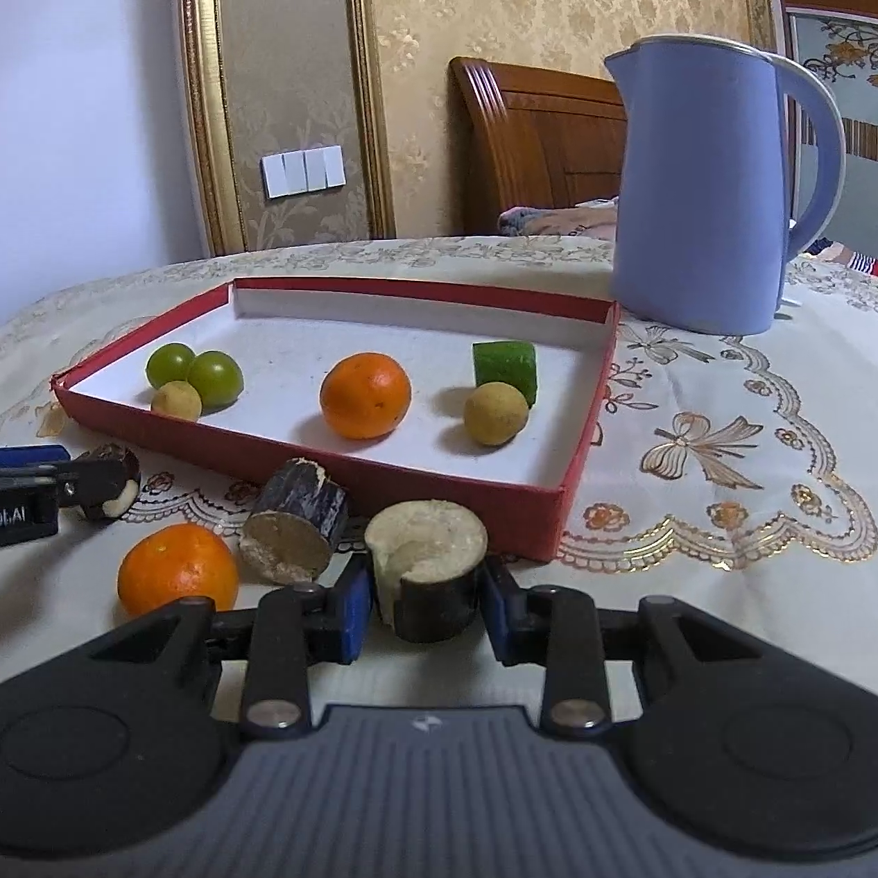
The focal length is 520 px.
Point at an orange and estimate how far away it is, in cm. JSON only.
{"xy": [364, 392], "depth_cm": 23.0}
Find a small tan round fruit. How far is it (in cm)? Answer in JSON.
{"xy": [495, 411], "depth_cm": 22.6}
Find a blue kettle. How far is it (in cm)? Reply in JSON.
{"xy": [707, 239], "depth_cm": 31.6}
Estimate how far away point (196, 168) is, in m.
0.814
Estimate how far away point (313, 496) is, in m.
0.176
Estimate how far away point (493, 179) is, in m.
1.103
